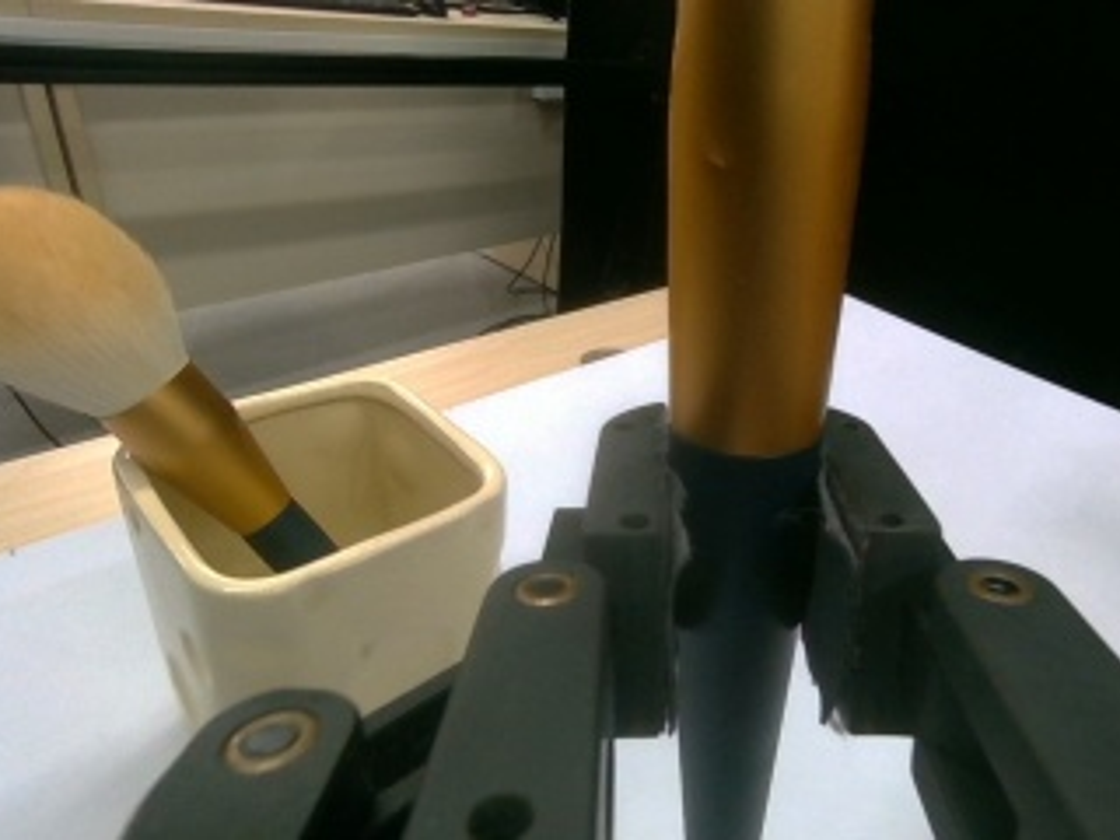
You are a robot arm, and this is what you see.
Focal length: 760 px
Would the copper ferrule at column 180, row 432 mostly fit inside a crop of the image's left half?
Yes

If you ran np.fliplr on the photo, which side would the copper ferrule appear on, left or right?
Right

